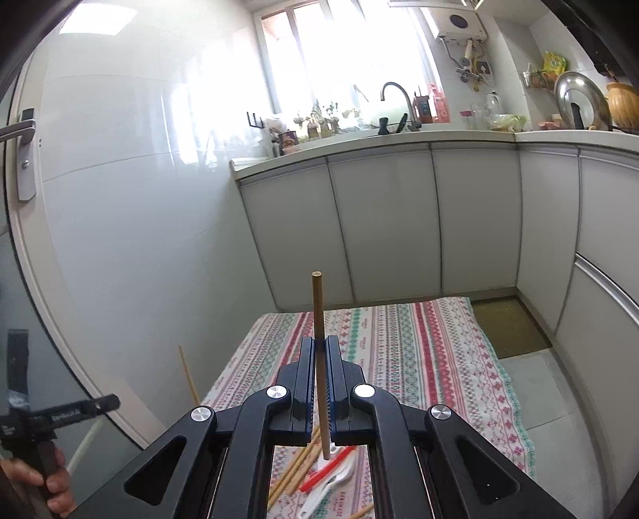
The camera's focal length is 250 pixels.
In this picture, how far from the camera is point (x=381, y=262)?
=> 1025 mm.
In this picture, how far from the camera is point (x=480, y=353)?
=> 411 mm.
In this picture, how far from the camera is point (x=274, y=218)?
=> 1038 mm.
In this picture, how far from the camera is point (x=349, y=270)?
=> 1076 mm.
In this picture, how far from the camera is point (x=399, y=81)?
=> 1130 mm.
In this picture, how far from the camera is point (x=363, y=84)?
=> 1199 mm.
